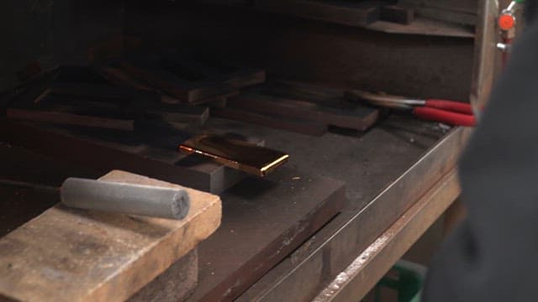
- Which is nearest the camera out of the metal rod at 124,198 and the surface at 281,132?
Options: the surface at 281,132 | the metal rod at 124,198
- the metal rod at 124,198
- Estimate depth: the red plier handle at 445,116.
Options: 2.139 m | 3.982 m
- 2.139 m
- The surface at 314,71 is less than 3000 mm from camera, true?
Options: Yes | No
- Yes
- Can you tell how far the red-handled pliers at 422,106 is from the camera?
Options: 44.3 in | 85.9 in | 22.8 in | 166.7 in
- 85.9 in
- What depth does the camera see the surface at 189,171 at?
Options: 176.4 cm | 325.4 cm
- 176.4 cm
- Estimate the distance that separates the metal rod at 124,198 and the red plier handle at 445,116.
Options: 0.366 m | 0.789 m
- 0.789 m
